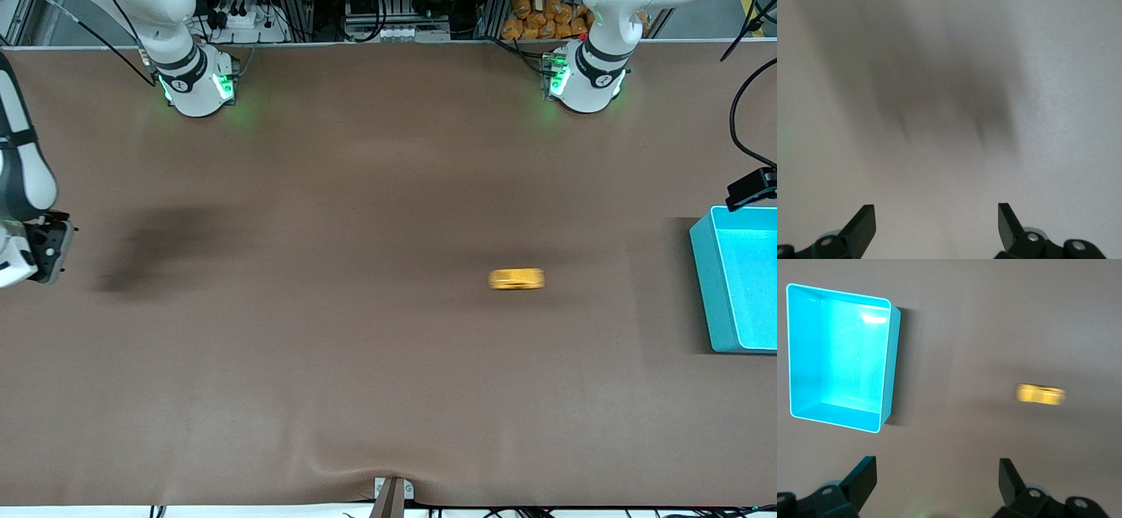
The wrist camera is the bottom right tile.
**What lateral correction lines the TCP up with the bin at [887, 362]? No need to be exact.**
left: 145 millimetres

**Is it an upward or downward move in the gripper's image to point at the bin at [887, 362]?**
up

**If the gripper moves 800 millimetres in the direction it points, is it still short of the bin at [887, 362], or not?**
no

